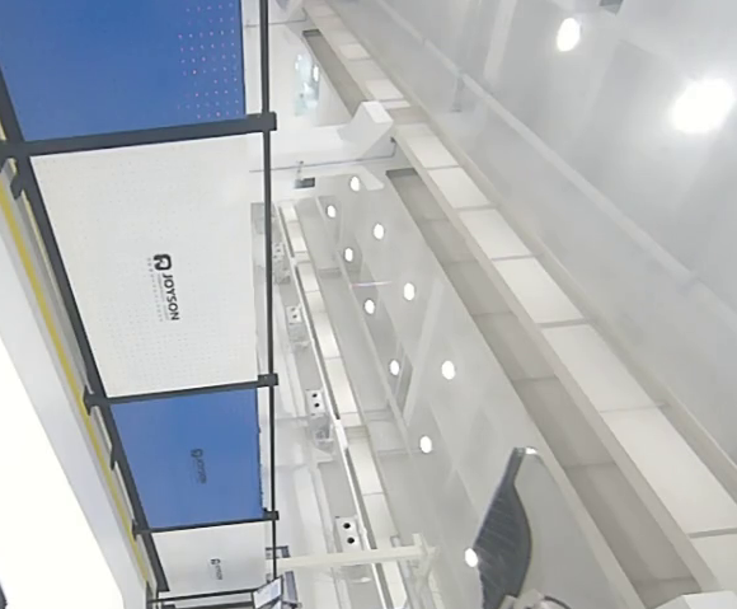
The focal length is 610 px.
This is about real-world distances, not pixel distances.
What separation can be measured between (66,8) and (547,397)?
12.285 ft

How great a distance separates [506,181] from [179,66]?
352.7cm

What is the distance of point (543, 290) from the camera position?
15.415 ft

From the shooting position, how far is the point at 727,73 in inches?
142.69

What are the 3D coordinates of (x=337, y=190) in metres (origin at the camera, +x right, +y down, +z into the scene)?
(-0.368, -1.214, 6.764)

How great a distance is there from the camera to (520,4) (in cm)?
498.2

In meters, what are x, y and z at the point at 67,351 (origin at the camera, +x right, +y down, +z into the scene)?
(-1.317, 0.182, 2.375)

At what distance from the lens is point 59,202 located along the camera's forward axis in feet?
6.969

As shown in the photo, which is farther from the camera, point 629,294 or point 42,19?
point 629,294

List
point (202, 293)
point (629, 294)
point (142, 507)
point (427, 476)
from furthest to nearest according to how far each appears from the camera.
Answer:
point (427, 476) → point (629, 294) → point (142, 507) → point (202, 293)

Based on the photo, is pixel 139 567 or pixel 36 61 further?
pixel 139 567

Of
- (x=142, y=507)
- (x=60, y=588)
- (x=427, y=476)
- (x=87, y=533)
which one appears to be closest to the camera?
(x=60, y=588)

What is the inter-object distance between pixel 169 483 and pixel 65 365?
0.925m

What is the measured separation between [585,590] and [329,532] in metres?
5.375

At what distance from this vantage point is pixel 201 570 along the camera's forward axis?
3305 mm

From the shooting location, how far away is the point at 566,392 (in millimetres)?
4373

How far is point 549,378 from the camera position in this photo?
4.530 metres

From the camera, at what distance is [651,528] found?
368.1 centimetres

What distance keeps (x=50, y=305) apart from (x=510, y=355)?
353.2 cm

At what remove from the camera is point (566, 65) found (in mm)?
4634

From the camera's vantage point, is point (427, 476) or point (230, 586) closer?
point (230, 586)

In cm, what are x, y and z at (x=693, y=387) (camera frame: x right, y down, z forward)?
(181.2, 50.6, 383.5)

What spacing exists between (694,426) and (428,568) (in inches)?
88.36
